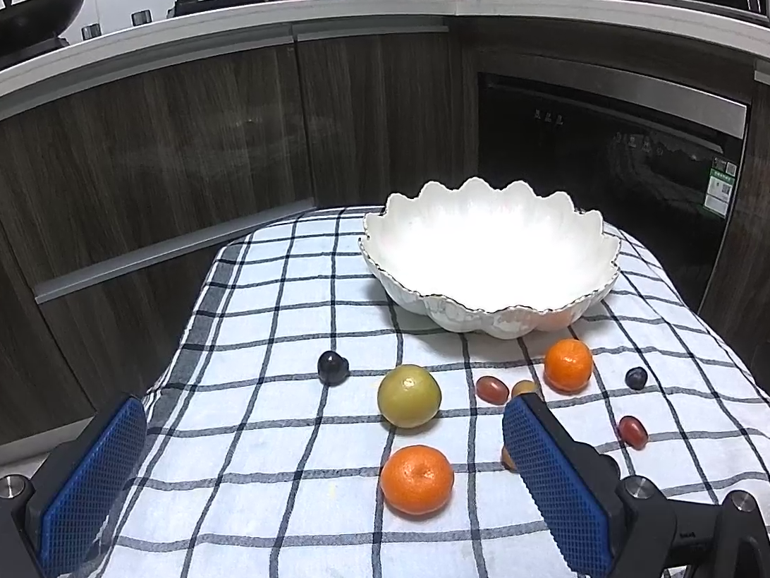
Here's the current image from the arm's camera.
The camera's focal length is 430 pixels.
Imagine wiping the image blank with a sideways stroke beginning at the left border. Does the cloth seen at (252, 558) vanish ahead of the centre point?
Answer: yes
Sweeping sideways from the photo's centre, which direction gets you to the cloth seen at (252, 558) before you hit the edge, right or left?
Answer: left
